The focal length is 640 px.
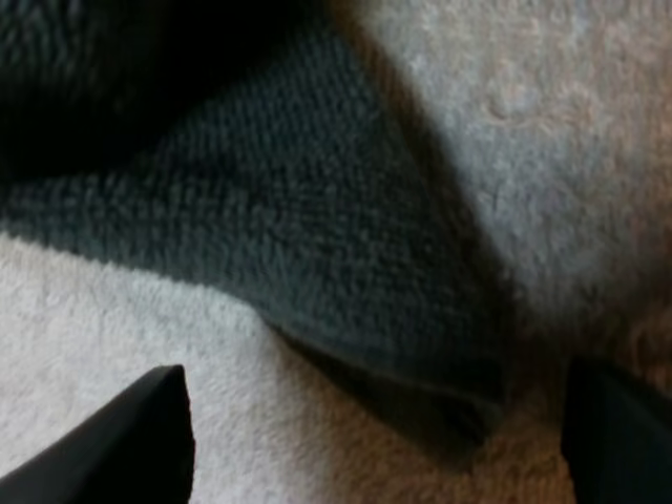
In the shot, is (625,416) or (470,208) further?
(470,208)

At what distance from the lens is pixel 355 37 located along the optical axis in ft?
0.472

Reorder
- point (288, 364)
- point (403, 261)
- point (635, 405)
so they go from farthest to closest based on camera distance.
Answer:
point (288, 364), point (403, 261), point (635, 405)

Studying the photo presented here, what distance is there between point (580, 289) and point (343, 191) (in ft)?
0.167

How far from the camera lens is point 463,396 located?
13.1 centimetres

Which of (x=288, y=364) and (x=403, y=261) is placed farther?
(x=288, y=364)

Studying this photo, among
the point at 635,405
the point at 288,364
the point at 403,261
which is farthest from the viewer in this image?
the point at 288,364

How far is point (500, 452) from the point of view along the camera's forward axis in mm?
137

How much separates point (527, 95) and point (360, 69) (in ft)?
0.116

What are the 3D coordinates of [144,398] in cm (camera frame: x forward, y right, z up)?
(9.0, -2.8, -1.9)

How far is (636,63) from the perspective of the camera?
0.123m

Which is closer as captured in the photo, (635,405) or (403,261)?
(635,405)

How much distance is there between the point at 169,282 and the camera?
170mm

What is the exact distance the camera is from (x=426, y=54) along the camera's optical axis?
0.455 ft

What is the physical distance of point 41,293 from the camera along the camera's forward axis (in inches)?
7.38

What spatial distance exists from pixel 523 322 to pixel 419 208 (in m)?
0.032

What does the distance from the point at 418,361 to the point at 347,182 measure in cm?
3.8

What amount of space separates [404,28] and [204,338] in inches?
3.56

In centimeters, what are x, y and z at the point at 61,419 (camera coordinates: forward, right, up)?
(18.8, -8.2, -4.6)

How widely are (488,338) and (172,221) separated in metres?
0.066

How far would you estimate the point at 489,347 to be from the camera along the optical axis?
13.0 centimetres

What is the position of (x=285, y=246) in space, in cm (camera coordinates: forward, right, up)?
(12.4, -1.1, 0.3)

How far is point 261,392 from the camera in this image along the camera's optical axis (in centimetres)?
16.1
